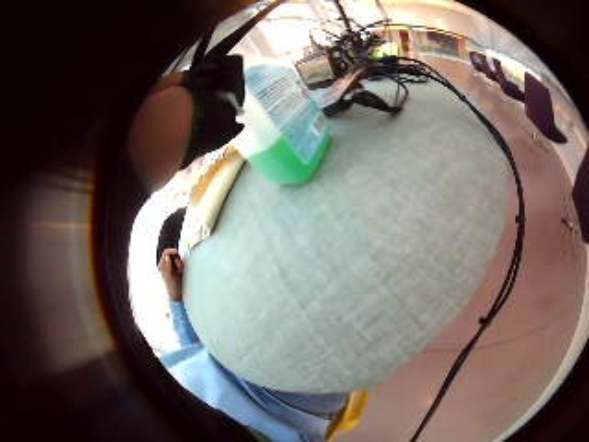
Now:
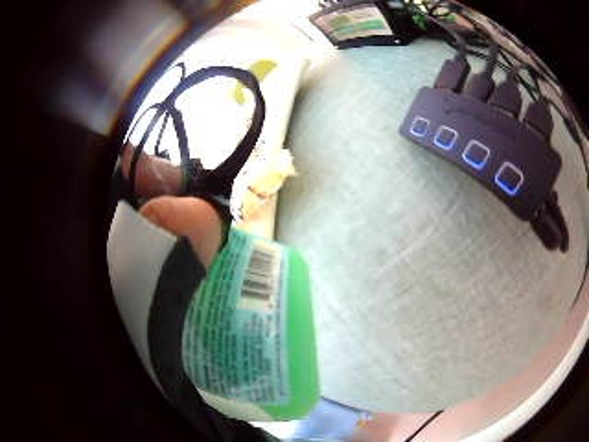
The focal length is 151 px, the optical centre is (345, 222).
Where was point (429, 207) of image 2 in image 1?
[334, 125]
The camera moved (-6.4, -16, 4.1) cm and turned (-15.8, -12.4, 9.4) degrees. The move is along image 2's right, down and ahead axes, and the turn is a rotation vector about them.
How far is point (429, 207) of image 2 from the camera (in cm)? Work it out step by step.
In image 1: (334, 125)
Lens distortion: too large to triangulate
Depth ≈ 9.4 cm
